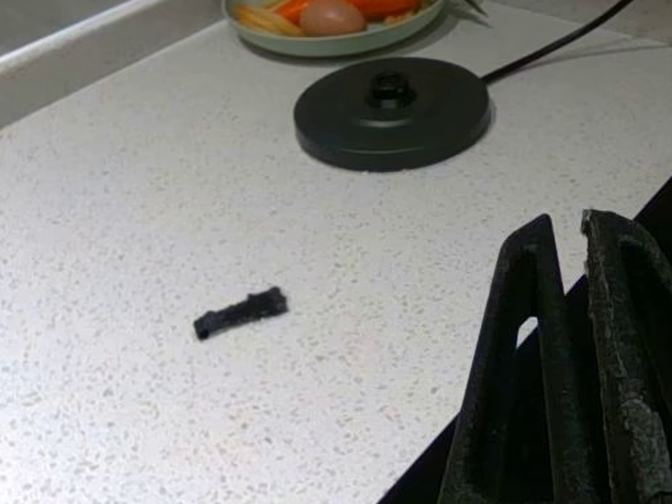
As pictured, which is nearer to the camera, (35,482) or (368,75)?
(35,482)

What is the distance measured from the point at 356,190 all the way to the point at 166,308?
0.144 meters

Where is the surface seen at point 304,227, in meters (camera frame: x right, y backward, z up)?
(-0.017, -0.550, 0.015)

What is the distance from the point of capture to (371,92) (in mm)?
633

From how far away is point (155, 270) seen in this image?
1.769ft

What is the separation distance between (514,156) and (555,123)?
5.2cm

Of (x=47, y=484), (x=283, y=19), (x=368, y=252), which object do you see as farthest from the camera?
(x=283, y=19)

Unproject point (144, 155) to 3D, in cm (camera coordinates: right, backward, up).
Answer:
(-13.0, -64.6, 6.8)

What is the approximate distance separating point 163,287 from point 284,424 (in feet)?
0.456

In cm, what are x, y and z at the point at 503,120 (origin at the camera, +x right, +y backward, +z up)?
(12.1, -61.4, 9.5)

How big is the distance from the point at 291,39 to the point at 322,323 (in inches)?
12.41

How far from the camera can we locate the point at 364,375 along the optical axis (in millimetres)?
442

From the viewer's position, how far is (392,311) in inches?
18.75

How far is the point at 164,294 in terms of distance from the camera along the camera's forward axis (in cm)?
52.2

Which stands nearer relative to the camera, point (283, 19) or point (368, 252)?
point (368, 252)

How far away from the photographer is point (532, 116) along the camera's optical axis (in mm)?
614

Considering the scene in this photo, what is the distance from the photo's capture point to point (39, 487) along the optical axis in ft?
1.397

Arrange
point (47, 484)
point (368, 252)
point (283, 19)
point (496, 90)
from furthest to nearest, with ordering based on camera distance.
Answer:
point (283, 19)
point (496, 90)
point (368, 252)
point (47, 484)

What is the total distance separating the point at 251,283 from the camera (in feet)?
1.692

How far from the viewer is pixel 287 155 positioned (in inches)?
24.39

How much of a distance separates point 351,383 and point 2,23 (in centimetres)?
42.8

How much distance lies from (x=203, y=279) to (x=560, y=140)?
25.5cm

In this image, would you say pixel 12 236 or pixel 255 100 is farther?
pixel 255 100
